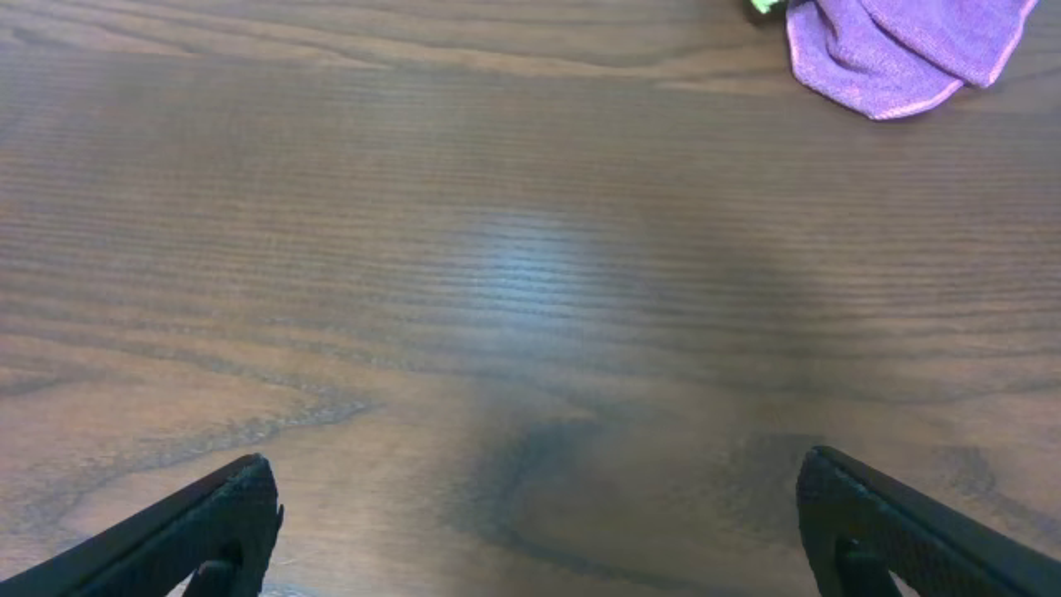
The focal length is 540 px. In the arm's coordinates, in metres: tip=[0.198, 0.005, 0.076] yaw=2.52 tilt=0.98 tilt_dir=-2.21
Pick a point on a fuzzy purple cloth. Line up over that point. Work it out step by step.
Fuzzy purple cloth: pixel (886, 52)
Where the gripper would land: (518, 551)
Gap right in the picture ≈ 0.183 m
Gap up in the picture ≈ 0.227 m
Picture right, in the arm's axes = (cos(yaw), sin(yaw)) = (cos(2.52), sin(2.52)) = (-0.813, 0.582)
Picture up, in the arm's axes = (-sin(yaw), cos(yaw)) = (-0.582, -0.813)
Move = gap right * picture right + gap up * picture up = 0.183 * (-0.813, 0.582) + 0.227 * (-0.582, -0.813) = (-0.281, -0.078) m
Target = tip + move = (0.198, 0.005) + (-0.281, -0.078) = (-0.083, -0.073) m
Length of the move = sqrt((-0.281)^2 + (-0.078)^2) = 0.292 m
Already lined up (within 0.02 m)? 0.292 >= 0.02, so no
